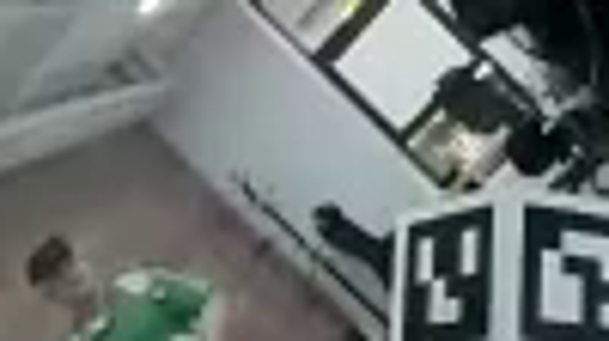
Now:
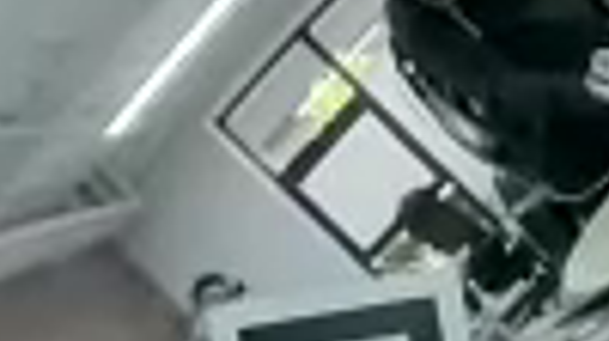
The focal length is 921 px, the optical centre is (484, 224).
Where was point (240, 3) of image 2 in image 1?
out of view
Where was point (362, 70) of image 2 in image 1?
out of view
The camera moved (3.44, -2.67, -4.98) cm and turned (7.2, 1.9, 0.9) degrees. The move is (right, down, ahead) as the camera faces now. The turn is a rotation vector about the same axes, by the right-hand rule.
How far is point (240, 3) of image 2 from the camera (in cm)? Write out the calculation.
In image 1: out of view, so can't triangulate
Estimated depth ~ 485.1 cm
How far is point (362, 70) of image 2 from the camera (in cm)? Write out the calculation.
In image 1: out of view, so can't triangulate
Estimated depth ~ 494.3 cm
